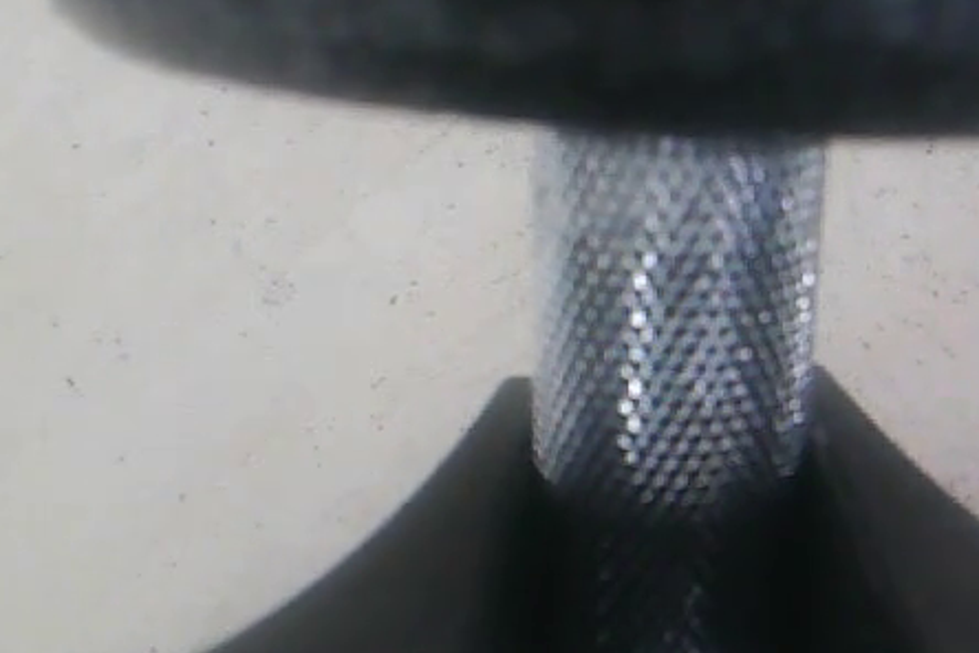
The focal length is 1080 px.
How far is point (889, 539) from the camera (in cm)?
8.8
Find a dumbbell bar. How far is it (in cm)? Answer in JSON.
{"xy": [675, 316], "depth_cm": 9.7}
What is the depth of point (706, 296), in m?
0.096
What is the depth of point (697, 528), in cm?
10.1
